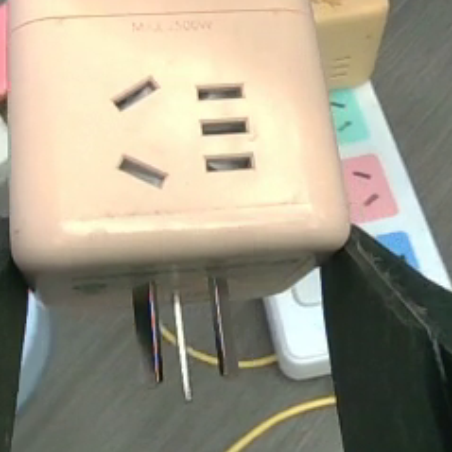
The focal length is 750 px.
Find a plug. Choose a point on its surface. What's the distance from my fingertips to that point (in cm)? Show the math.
Where the fingertips would meet: pixel (178, 237), depth ~ 14.9 cm
Plug: pixel (178, 165), depth ~ 11.9 cm
Ahead = object depth - fingertip depth = 11.9 - 14.9 = -3.0 cm
Right of the fingertips ~ 0.1 cm
Down from the fingertips ~ -1.5 cm
Total distance = sqrt(ahead**2 + right**2 + down**2) = sqrt((-3.0)**2 + 0.1**2 + (-1.5)**2) = 3.4 cm
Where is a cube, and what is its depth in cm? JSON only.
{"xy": [350, 4], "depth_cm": 32.7}
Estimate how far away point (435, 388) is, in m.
0.076
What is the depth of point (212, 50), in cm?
12.7
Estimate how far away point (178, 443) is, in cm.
32.5
